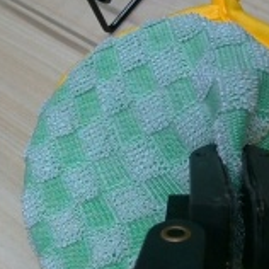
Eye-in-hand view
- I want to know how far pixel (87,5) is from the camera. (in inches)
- 10.8 in
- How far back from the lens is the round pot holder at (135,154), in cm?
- 12.6 cm
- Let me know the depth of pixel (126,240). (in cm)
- 11.4 cm
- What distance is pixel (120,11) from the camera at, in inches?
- 10.4 in
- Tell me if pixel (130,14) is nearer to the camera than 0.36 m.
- yes
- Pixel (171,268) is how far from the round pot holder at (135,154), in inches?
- 2.7 in
